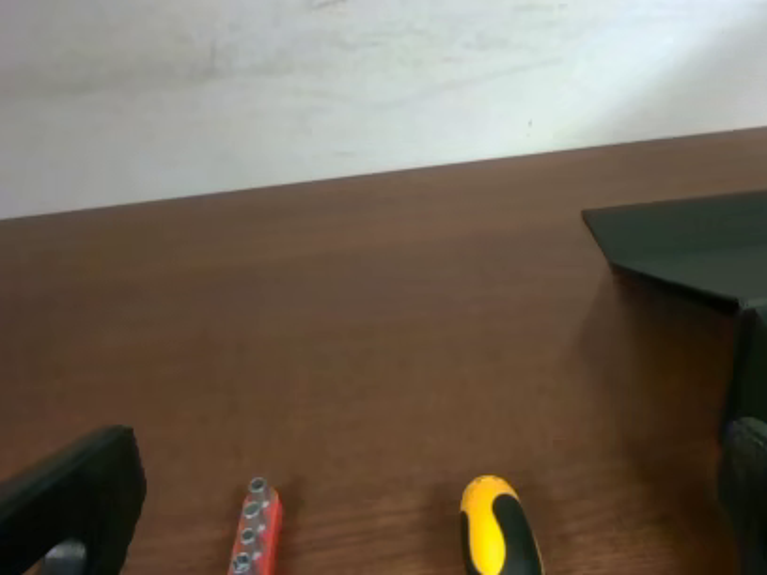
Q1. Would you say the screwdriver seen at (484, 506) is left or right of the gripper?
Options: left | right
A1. right

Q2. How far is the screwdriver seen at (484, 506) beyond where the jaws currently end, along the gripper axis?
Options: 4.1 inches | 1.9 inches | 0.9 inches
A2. 4.1 inches

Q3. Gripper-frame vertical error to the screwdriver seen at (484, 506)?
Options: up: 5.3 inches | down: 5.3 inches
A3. down: 5.3 inches

